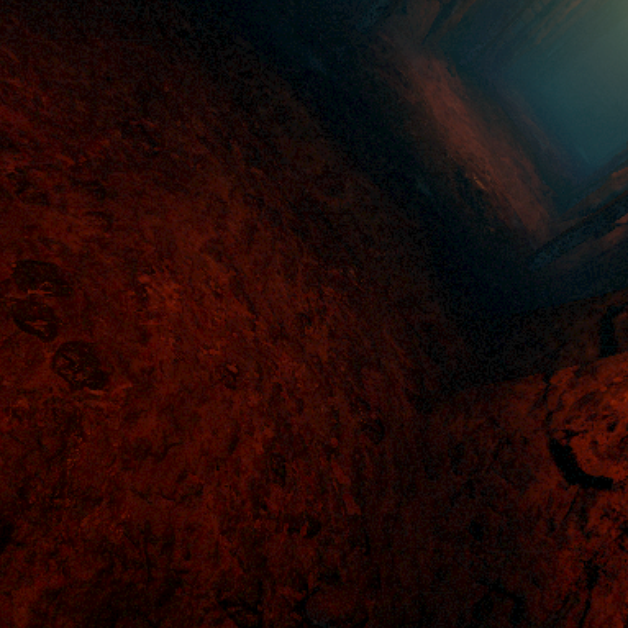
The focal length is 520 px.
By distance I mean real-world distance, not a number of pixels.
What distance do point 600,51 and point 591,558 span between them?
3189 centimetres

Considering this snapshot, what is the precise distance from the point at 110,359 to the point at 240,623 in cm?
116

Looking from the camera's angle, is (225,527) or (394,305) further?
(394,305)

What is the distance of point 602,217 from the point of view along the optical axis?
24.9 ft

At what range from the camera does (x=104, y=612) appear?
1551 mm

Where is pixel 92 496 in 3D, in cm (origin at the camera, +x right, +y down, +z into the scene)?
(-77, 63, 169)

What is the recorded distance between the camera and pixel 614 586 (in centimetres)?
214

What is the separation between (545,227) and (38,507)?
1007 centimetres

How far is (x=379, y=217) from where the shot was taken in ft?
15.9

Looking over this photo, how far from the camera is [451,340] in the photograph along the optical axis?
4.64 metres

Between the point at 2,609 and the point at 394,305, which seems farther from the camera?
the point at 394,305

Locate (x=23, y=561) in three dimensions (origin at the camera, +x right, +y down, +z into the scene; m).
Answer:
(-0.88, 0.75, 1.44)

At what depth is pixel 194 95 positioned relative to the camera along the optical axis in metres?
3.94

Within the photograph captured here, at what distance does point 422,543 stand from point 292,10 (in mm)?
6214

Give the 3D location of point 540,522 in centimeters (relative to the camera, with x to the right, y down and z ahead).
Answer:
(117, 109, 268)

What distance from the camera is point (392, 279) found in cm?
462

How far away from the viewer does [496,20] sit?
13.3m

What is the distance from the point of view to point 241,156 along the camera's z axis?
13.1ft

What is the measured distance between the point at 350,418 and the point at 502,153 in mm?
9476

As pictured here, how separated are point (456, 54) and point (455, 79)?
9.40 feet

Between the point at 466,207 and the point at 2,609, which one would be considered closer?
the point at 2,609

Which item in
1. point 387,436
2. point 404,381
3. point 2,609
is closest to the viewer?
point 2,609

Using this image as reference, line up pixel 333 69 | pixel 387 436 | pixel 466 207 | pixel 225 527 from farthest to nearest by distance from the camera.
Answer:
pixel 466 207
pixel 333 69
pixel 387 436
pixel 225 527
